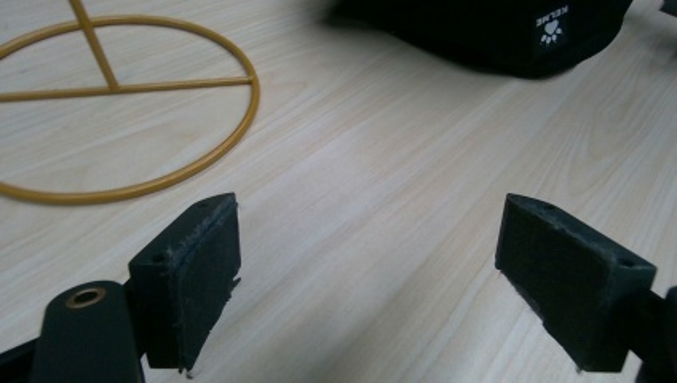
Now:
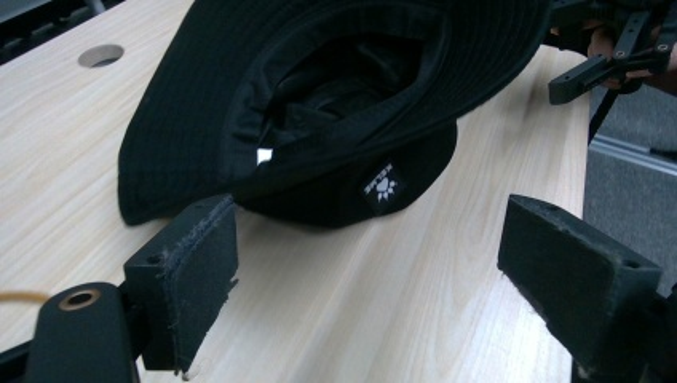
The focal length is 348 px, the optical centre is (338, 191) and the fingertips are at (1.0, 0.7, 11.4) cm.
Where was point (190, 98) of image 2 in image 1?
out of view
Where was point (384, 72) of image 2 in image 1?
out of view
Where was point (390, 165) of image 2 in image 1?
[567, 7]
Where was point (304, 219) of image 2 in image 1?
[449, 50]
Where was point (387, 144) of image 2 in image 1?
out of view
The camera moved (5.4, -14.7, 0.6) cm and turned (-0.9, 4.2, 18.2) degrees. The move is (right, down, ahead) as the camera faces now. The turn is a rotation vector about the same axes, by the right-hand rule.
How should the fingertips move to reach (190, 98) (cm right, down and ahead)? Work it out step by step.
Match in image 1: out of view, so can't triangulate
Depth ≈ 26.9 cm
Right of the camera = (x - centre x) * depth / focal length = (190 - 338) * 26.9 / 348 = -11.4 cm
Down from the camera = (y - centre y) * depth / focal length = (98 - 191) * 26.9 / 348 = -7.2 cm
Offset = (right, down, depth) - fingertips = (-11.4, -7.2, 26.9) - (1.0, 0.7, 11.4) = (-12.4, -7.9, 15.5) cm
Between the fingers? no
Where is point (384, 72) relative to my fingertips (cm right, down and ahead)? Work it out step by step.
Match in image 1: out of view, so can't triangulate
Depth ≈ 30.3 cm
Right of the camera = (x - centre x) * depth / focal length = (384 - 338) * 30.3 / 348 = 4.0 cm
Down from the camera = (y - centre y) * depth / focal length = (72 - 191) * 30.3 / 348 = -10.4 cm
Offset = (right, down, depth) - fingertips = (4.0, -10.4, 30.3) - (1.0, 0.7, 11.4) = (3.0, -11.1, 18.9) cm
Between the fingers? no
